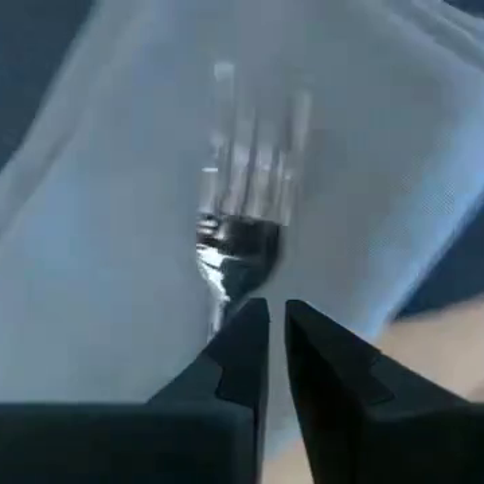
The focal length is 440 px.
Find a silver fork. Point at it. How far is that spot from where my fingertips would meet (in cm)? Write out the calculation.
Where the fingertips would meet: at (283, 322), depth ≈ 11.0 cm
Silver fork: at (258, 143), depth ≈ 13.4 cm
Ahead = object depth − fingertip depth = 13.4 − 11.0 = 2.4 cm
Right of the fingertips ≈ -0.5 cm
Down from the fingertips ≈ -5.1 cm
Distance = √(ahead² + right² + down²) = √(2.4² + (-0.5)² + (-5.1)²) = 5.7 cm
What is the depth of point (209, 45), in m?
0.136
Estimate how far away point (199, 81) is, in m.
0.138
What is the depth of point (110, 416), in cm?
3.4
